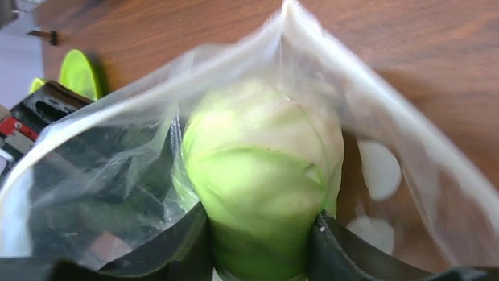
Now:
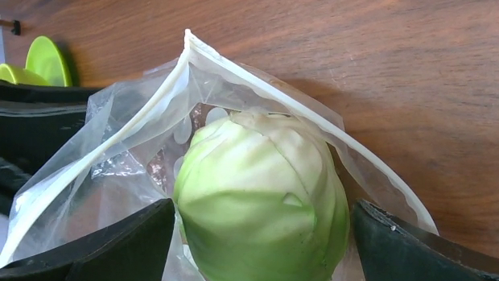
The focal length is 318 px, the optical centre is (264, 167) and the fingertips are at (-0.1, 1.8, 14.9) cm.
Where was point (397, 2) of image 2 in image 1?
[470, 36]
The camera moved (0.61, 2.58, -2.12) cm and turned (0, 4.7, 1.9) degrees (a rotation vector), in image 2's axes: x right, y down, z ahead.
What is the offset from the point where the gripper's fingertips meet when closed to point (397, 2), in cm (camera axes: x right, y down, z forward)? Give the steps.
Match in image 1: (470, 36)
Lens distortion: small
Corrected for the turn = (470, 36) rotated by (0, -4.7, -1.9) degrees = (431, 36)
Shift in x = 431 − 397 = 34 px
Pixels from centre = 431 − 264 = 167 px
Depth = (focal length × move right − pixels from centre × move ahead) ÷ shift = (318 × 0.61 − 167 × (-2.12)) ÷ 34 = (193.98 − (-354.04)) ÷ 34 = 548.02 ÷ 34 = 16.1 cm
Right of the camera ≈ 6.8 cm
Down from the camera ≈ -8.5 cm
Offset = (right, down, depth) − fingertips = (6.8, -8.5, 16.1) − (-0.1, 1.8, 14.9) = (6.9, -10.3, 1.2) cm
Between the fingers? no
